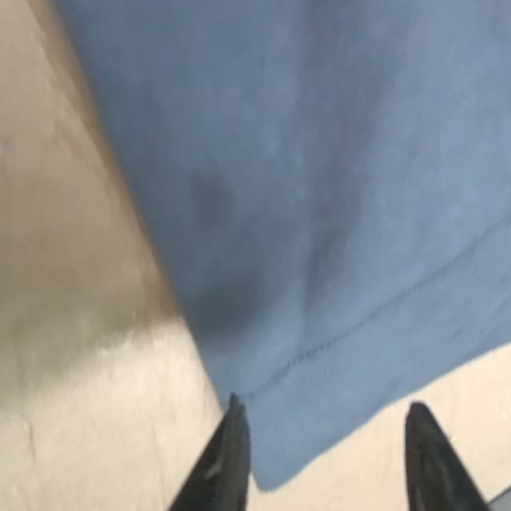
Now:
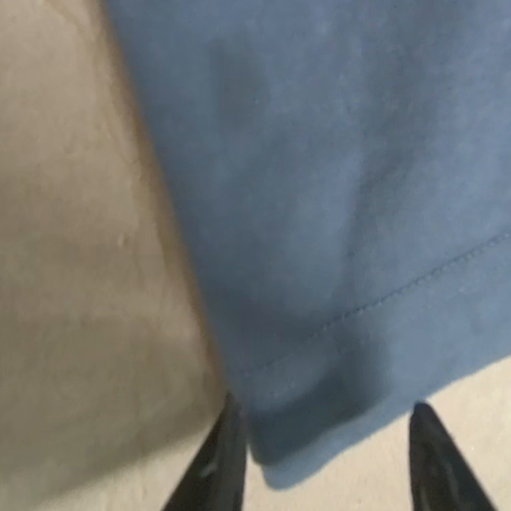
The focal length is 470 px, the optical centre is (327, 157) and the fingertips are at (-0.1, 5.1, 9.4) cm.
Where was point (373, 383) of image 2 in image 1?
[335, 403]
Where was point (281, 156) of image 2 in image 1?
[248, 242]
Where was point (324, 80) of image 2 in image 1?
[276, 182]
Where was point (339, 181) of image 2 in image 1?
[293, 255]
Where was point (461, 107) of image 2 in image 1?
[380, 193]
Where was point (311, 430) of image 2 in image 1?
[291, 443]
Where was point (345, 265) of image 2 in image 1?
[304, 317]
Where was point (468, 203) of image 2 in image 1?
[394, 260]
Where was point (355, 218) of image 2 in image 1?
[308, 281]
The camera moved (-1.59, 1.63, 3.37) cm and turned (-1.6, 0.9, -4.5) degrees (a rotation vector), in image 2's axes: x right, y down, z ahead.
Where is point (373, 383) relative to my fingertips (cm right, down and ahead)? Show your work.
In image 1: (335, 403)
Lens distortion: small
With the camera's turn undone = (335, 403) rotated by (1.6, -0.9, 4.5) degrees = (309, 386)
Parallax in x = 309 - 373 = -64 px
Pixels from centre = 309 - 327 = -18 px
Depth = (focal length * move right - pixels from centre * move ahead) / parallax = (470 * (-1.59) - (-18) * 3.37) / (-64) = (-747.3 - (-60.66)) / (-64) = -686.64 / (-64) = 10.7 cm
Right of the camera ≈ 1.1 cm
Down from the camera ≈ 4.8 cm
From the fingertips = (right, down, depth) - fingertips = (1.1, 4.8, 10.7) - (-0.1, 5.1, 9.4) = (1.2, -0.3, 1.3) cm
Would closing now pinch that exact spot? maybe
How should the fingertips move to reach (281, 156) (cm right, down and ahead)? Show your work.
In image 1: (248, 242)
Lens distortion: small, but non-square pixels can throw off triangulation
Estimated depth ≈ 9.2 cm
Right of the camera = (x - centre x) * depth / focal length = (281 - 327) * 9.2 / 470 = -0.9 cm
Down from the camera = (y - centre y) * depth / focal length = (156 - 157) * 9.2 / 470 = 0.0 cm
From the fingertips = (right, down, depth) - fingertips = (-0.9, 0.0, 9.2) - (-0.1, 5.1, 9.4) = (-0.8, -5.1, -0.2) cm
Would closing now pinch that exact spot? no
